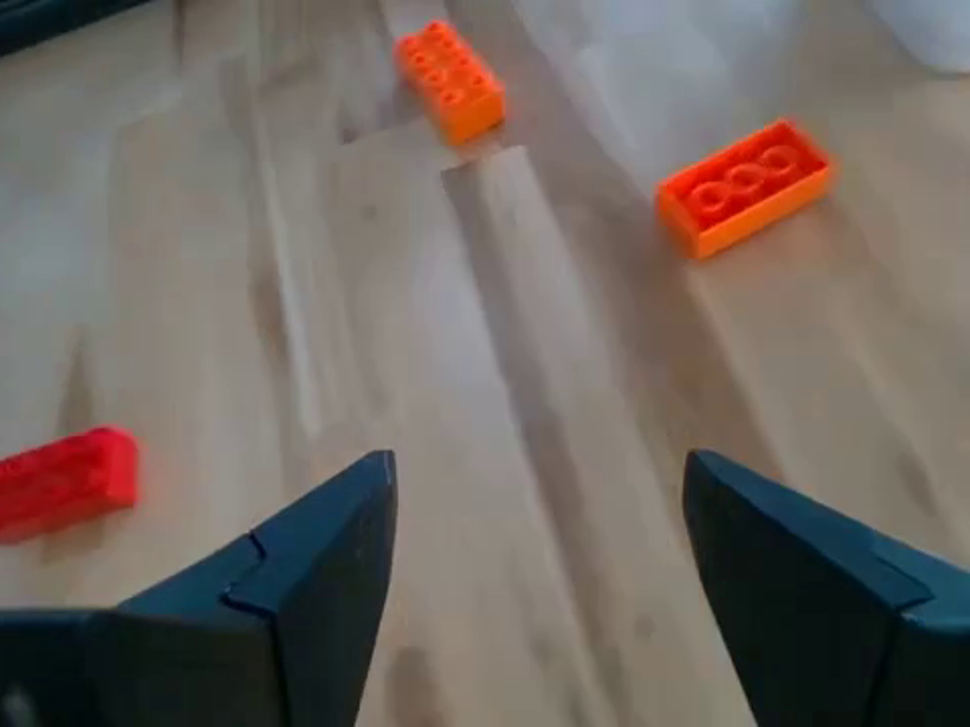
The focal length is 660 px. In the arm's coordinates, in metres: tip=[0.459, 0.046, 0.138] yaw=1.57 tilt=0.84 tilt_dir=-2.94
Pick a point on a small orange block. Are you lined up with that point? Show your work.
Small orange block: pixel (740, 190)
Where the gripper would land if it went straight down: (600, 590)
Offset right in the picture ≈ 0.069 m
Offset up in the picture ≈ 0.151 m
Picture right, in the arm's axes = (cos(yaw), sin(yaw)) = (cos(1.57), sin(1.57)) = (0.001, 1.000)
Picture up, in the arm's axes = (-sin(yaw), cos(yaw)) = (-1.000, 0.001)
Move = offset right × picture right + offset up × picture up = 0.069 × (0.001, 1.000) + 0.151 × (-1.000, 0.001) = (-0.151, 0.069) m
New position = tip + move = (0.459, 0.046) + (-0.151, 0.069) = (0.308, 0.115) m
Distance to move = √((-0.151)² + 0.069²) = 0.166 m
Lined up (within 0.02 m)? 0.166 ≥ 0.02, so no
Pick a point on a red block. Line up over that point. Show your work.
Red block: pixel (49, 487)
Where the gripper would land if it went straight down: (600, 590)
Offset right in the picture ≈ -0.217 m
Offset up in the picture ≈ 0.039 m
Picture right, in the arm's axes = (cos(yaw), sin(yaw)) = (cos(1.57), sin(1.57)) = (0.001, 1.000)
Picture up, in the arm's axes = (-sin(yaw), cos(yaw)) = (-1.000, 0.001)
Move = offset right × picture right + offset up × picture up = -0.217 × (0.001, 1.000) + 0.039 × (-1.000, 0.001) = (-0.039, -0.217) m
New position = tip + move = (0.459, 0.046) + (-0.039, -0.217) = (0.420, -0.171) m
Distance to move = √((-0.039)² + (-0.217)²) = 0.220 m
Lined up before the move (within 0.02 m)? 0.220 ≥ 0.02, so no
